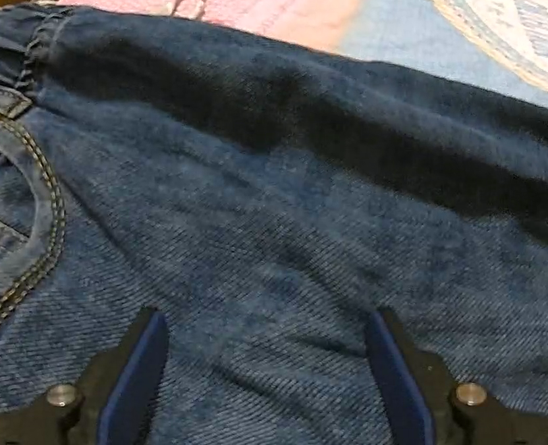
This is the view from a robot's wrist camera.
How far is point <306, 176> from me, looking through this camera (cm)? Approx. 14.3 cm
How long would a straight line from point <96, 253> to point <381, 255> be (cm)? Approx. 9.1 cm
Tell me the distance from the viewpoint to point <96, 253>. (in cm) Approx. 11.9 cm
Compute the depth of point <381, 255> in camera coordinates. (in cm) Approx. 12.6 cm
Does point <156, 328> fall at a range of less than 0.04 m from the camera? No
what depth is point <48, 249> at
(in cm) Approx. 11.5 cm
